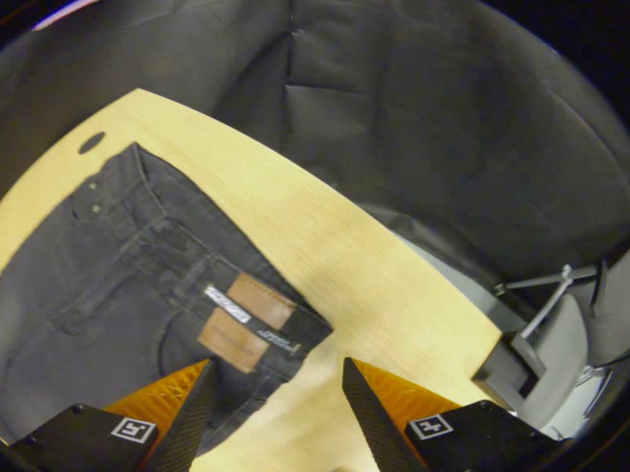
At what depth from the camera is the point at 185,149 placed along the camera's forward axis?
24.3 centimetres

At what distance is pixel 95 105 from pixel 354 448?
0.68 m

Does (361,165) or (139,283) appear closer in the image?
(139,283)

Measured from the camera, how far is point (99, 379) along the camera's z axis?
0.12 meters

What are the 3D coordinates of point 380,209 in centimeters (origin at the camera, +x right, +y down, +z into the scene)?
(27.6, -12.8, 105.4)

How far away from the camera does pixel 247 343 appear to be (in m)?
0.15

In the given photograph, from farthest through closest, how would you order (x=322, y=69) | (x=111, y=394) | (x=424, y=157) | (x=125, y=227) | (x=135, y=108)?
1. (x=424, y=157)
2. (x=322, y=69)
3. (x=135, y=108)
4. (x=125, y=227)
5. (x=111, y=394)

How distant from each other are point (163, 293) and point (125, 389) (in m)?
0.10

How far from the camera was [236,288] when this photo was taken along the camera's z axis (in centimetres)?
17.1

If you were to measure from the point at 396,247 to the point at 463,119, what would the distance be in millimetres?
602

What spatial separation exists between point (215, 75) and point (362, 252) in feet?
1.89

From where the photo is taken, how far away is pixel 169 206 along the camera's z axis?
0.652 feet

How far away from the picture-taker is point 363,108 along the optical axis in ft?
2.17

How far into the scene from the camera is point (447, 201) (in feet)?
2.78

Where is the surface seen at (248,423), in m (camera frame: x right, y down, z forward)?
(-0.040, 0.144, 0.127)

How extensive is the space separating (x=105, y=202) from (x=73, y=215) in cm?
5.4

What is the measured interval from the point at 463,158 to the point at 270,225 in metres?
0.71

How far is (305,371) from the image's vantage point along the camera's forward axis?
15.1 centimetres

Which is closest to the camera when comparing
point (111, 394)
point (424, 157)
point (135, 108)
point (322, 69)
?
point (111, 394)

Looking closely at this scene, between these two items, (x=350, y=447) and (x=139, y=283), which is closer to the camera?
(x=350, y=447)

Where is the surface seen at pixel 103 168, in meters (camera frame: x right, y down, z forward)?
(-0.251, -0.105, 0.226)

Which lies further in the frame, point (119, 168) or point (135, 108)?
point (135, 108)

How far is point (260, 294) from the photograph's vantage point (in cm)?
17.1
